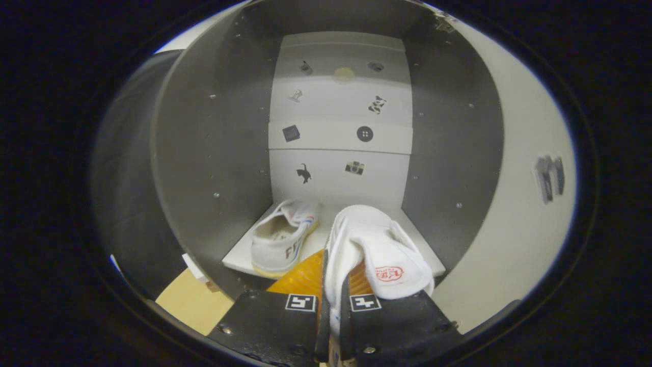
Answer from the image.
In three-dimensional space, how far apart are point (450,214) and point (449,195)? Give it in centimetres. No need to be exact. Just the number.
4
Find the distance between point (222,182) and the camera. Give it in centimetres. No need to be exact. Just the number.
23
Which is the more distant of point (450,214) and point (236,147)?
point (236,147)
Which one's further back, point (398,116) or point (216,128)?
point (398,116)
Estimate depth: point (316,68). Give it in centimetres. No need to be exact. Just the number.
31
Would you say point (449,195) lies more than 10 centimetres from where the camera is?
yes
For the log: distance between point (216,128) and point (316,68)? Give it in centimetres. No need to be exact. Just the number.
31
